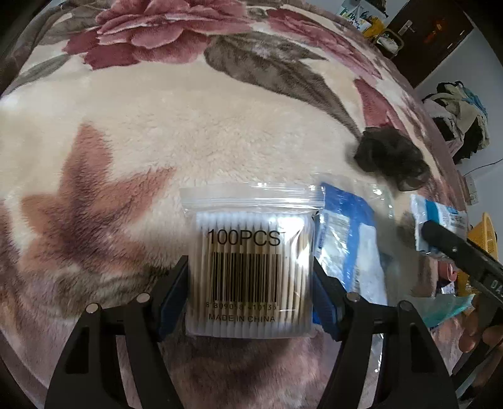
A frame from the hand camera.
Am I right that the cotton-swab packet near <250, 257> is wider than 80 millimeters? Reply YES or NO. NO
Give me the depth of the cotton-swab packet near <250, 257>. It's roughly 94 millimeters from the lens.
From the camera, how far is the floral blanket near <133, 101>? Close to 144 millimeters.
